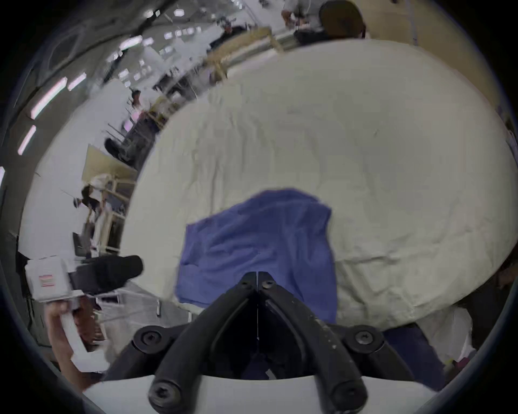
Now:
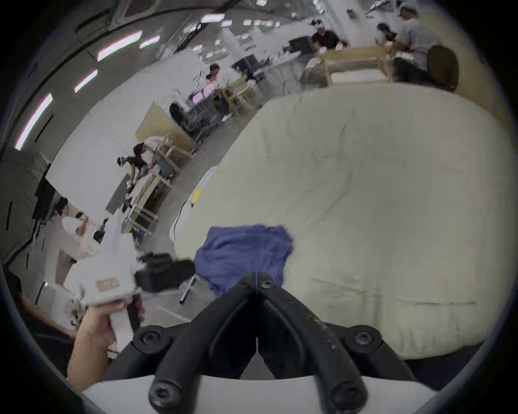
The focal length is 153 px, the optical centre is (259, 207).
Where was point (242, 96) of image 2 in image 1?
[167, 112]
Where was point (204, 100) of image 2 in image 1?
[135, 126]
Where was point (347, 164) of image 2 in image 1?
[198, 155]
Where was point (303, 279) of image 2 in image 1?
[171, 262]
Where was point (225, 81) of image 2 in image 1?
[148, 103]
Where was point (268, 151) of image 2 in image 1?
[159, 166]
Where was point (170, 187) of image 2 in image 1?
[124, 218]
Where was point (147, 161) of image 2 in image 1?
[99, 200]
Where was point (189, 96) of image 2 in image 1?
[121, 127]
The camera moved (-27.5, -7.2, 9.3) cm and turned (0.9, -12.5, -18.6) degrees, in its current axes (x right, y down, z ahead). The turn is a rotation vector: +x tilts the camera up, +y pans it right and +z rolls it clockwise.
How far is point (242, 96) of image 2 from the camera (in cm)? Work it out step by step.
Same point in image 1: (167, 112)
Lens distortion: too large to triangulate
Depth by eye ≈ 256.7 cm
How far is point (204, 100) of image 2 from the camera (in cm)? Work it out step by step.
Same point in image 1: (135, 126)
Lens distortion: too large to triangulate
Depth by eye ≈ 297.3 cm
